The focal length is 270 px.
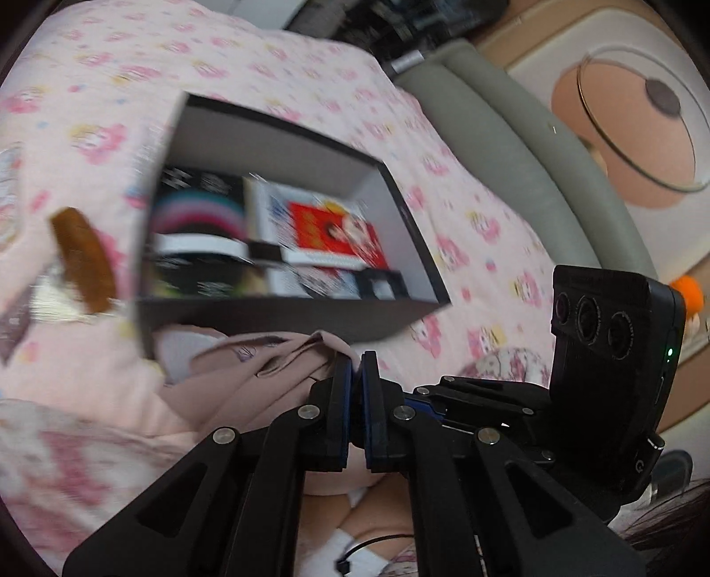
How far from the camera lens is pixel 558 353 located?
9.8 cm

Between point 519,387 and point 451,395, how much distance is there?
45mm

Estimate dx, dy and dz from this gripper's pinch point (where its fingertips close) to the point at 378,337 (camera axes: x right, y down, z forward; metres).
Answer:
(0.030, 0.021, 0.183)

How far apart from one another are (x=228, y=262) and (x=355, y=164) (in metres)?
0.239

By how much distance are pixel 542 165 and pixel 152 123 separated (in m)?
1.122

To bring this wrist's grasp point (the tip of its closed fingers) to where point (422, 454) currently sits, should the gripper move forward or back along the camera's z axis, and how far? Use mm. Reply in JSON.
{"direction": "back", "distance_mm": 72}

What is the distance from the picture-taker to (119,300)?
0.174 meters

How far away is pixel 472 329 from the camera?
0.450 meters

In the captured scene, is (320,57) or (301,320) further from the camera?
(320,57)

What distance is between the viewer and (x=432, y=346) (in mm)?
390

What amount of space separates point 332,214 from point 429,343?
0.232m

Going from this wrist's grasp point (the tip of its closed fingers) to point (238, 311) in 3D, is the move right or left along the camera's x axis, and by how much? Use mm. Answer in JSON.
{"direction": "left", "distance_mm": 69}

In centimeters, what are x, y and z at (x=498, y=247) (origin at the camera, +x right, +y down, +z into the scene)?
(32.8, -9.6, 55.0)

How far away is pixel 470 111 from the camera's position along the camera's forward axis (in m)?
0.891

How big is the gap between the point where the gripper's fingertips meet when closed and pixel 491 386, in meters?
0.088

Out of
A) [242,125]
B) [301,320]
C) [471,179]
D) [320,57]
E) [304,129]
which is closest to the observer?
[301,320]

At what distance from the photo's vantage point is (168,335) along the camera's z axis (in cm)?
14.1

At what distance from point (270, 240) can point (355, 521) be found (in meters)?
0.306

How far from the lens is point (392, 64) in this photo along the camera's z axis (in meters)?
1.081

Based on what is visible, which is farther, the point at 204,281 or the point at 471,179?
the point at 471,179

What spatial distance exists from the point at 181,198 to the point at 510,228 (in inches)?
26.48

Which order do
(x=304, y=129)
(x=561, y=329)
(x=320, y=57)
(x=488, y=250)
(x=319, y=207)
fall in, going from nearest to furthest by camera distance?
(x=561, y=329)
(x=304, y=129)
(x=319, y=207)
(x=488, y=250)
(x=320, y=57)

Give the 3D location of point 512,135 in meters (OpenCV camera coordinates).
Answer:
(0.626, -0.605, 0.811)

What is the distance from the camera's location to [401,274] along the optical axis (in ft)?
1.133

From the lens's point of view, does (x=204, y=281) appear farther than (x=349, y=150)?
No

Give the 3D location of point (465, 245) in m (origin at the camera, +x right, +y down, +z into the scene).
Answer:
(0.239, -0.094, 0.541)

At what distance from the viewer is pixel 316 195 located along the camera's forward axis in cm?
34.8
